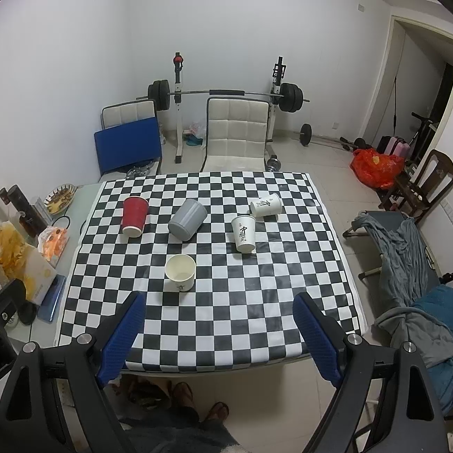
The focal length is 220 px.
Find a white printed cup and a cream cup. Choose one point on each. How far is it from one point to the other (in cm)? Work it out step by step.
White printed cup: pixel (244, 232), depth ≈ 60.4 cm
Cream cup: pixel (179, 273), depth ≈ 50.5 cm
Offset across the image ≈ 19.1 cm
Depth offset = 60.4 - 50.5 = 9.9 cm
Distance = sqrt(offset across the image^2 + depth offset^2) = sqrt(19.1^2 + 9.9^2) = 21.5 cm
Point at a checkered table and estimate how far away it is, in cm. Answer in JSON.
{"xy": [255, 314], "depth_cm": 52.6}
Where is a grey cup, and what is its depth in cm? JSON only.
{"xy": [187, 220], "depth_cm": 61.1}
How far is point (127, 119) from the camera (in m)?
1.260
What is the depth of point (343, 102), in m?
2.086
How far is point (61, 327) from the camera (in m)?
0.463
